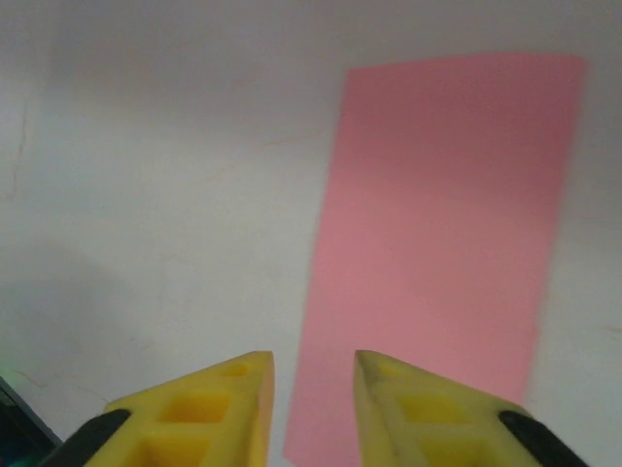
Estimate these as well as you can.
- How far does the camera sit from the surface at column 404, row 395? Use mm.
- 70 mm
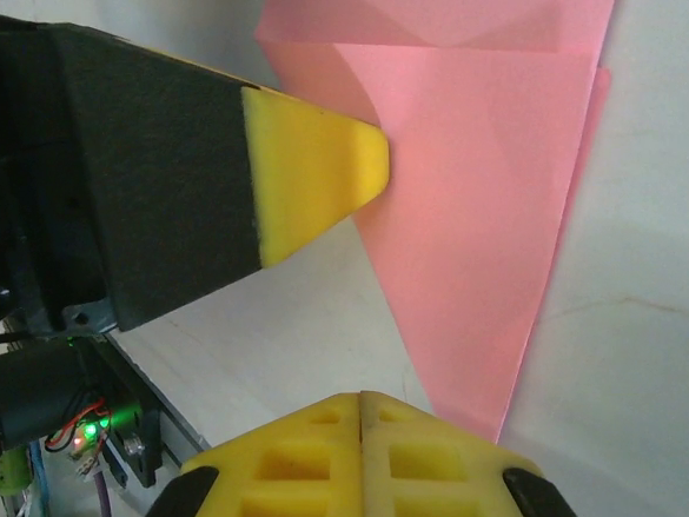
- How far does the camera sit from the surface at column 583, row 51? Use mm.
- 79 mm
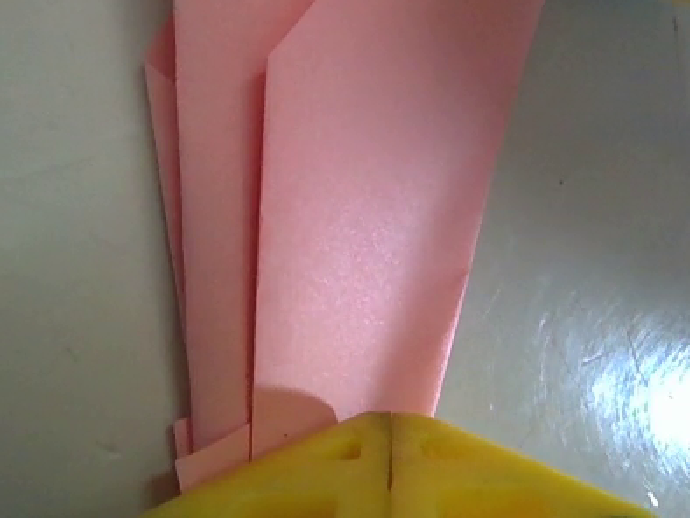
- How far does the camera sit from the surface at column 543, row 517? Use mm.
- 69 mm
